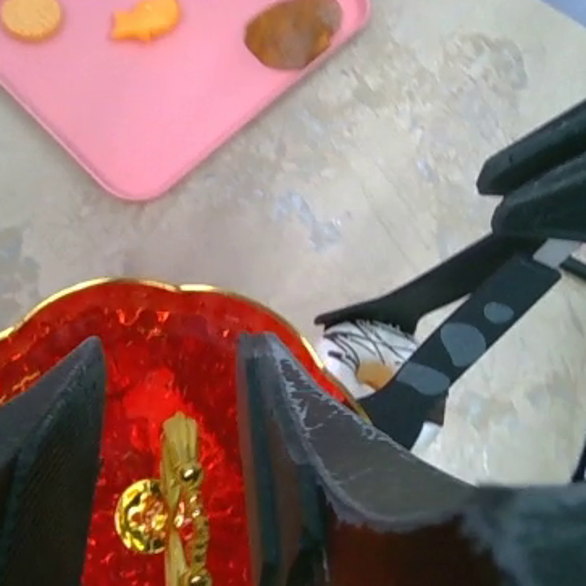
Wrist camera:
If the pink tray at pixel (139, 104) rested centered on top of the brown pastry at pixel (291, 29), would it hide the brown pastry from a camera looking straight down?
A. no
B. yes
B
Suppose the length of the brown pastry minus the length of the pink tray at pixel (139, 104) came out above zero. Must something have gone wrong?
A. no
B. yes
B
